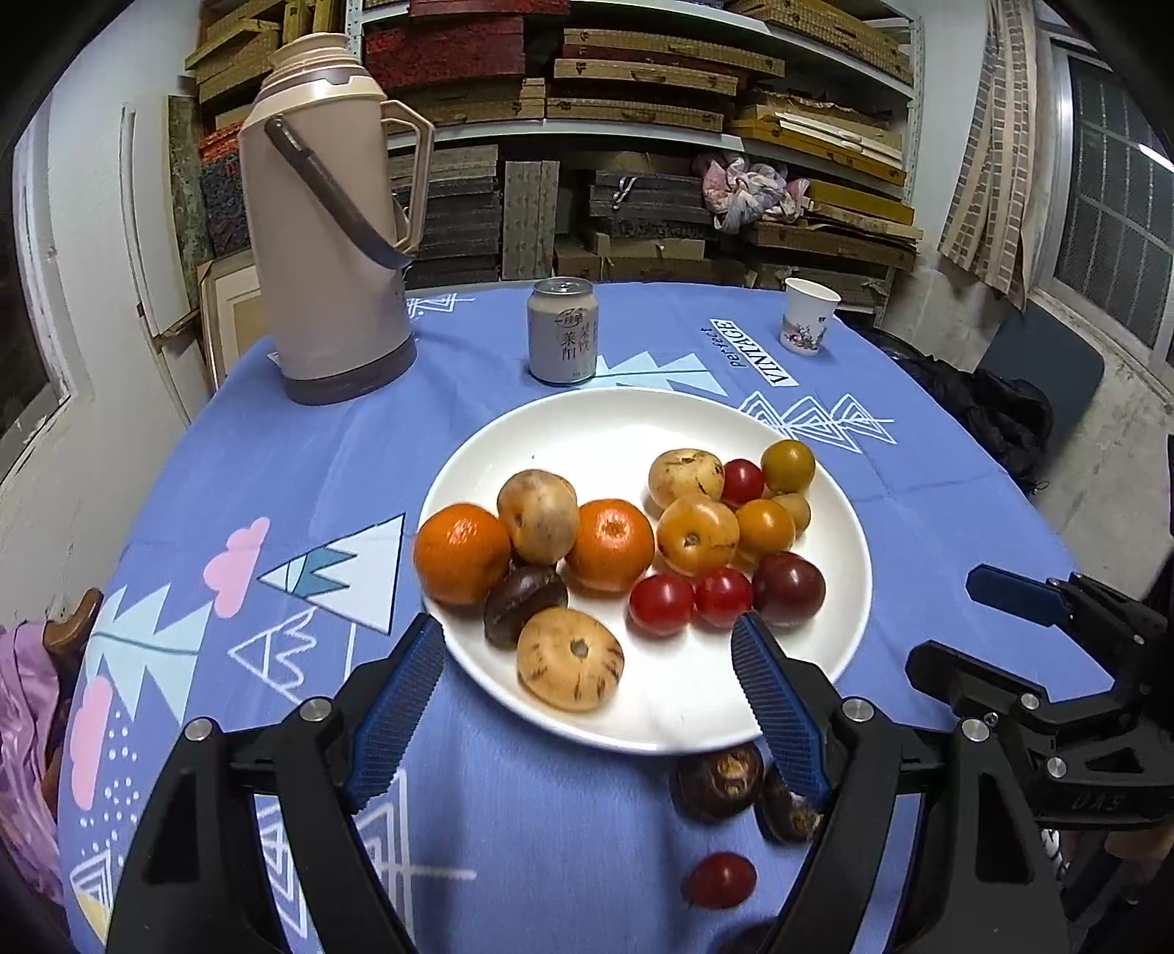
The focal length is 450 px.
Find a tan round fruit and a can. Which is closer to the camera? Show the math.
Tan round fruit: at (569, 657), depth ≈ 17.6 cm
Can: at (564, 306), depth ≈ 35.8 cm
Comparison: 17.6 < 35.8
Closer to the camera: tan round fruit
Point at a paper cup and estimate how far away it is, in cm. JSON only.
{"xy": [813, 303], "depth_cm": 44.7}
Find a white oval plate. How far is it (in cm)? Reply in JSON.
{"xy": [679, 700], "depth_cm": 19.6}
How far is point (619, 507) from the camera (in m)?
0.23
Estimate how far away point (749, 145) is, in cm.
101.8
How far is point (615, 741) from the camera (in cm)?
15.6
